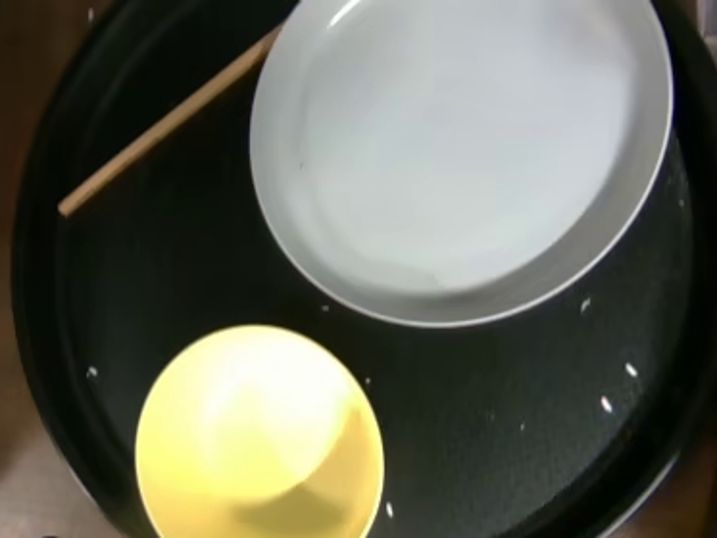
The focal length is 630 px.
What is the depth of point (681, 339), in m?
0.27
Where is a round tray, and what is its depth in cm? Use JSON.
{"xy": [527, 467], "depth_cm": 28.5}
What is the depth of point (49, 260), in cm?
36.8
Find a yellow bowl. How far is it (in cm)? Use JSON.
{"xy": [258, 435], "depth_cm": 31.6}
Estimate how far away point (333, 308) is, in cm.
31.7
